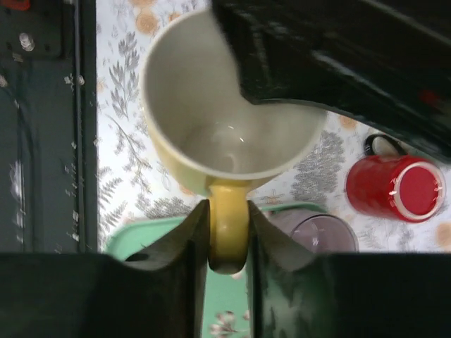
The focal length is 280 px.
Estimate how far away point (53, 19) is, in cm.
32.8
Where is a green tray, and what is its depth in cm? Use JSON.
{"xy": [223, 309], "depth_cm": 36.9}
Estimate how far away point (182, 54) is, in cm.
13.6
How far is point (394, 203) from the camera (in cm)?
32.5
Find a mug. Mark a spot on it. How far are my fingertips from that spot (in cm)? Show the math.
Where the fingertips would meet: at (224, 208), depth ≈ 14.9 cm
Mug: at (402, 186), depth ≈ 32.5 cm
Forward = object depth − fingertip depth = 32.5 − 14.9 = 17.6 cm
Right of the fingertips ≈ 20.8 cm
Down from the fingertips ≈ -0.2 cm
Total distance = √(forward² + right² + down²) = √(17.6² + 20.8² + (-0.2)²) = 27.2 cm
